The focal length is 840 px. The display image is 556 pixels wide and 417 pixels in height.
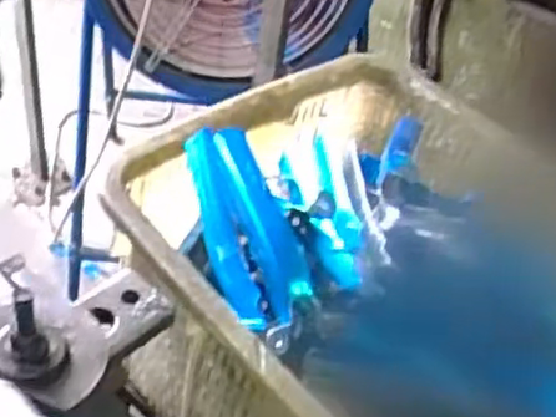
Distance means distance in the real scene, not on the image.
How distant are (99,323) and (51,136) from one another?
5.117 ft

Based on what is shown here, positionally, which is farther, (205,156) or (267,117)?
(267,117)

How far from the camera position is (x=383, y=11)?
177.1 cm

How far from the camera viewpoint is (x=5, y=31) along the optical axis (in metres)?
1.712

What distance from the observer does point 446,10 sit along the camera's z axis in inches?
65.46

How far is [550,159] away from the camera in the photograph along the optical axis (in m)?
1.671

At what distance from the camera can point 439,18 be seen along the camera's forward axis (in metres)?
1.681

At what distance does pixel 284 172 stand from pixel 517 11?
3.042 feet

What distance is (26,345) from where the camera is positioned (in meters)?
0.524

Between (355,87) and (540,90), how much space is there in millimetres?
815

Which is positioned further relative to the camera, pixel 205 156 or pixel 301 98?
pixel 301 98

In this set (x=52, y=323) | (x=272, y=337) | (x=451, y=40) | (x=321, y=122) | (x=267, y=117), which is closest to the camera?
(x=52, y=323)

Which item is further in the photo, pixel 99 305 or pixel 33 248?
pixel 33 248

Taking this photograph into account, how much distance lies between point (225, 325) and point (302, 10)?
785mm

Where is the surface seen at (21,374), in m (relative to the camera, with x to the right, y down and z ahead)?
(-0.161, 0.104, 0.522)

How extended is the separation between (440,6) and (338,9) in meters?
0.438

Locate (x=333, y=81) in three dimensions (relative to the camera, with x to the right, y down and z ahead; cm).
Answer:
(5.8, -13.4, 89.7)

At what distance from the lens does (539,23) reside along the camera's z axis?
1.544m

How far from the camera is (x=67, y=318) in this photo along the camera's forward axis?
56.5cm

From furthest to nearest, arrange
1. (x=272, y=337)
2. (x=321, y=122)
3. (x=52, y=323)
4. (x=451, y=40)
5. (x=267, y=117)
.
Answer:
(x=451, y=40)
(x=321, y=122)
(x=267, y=117)
(x=272, y=337)
(x=52, y=323)

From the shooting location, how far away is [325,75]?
0.888 metres

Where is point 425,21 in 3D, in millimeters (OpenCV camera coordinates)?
(292, -370, 1700)

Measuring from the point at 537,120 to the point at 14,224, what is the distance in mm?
1059
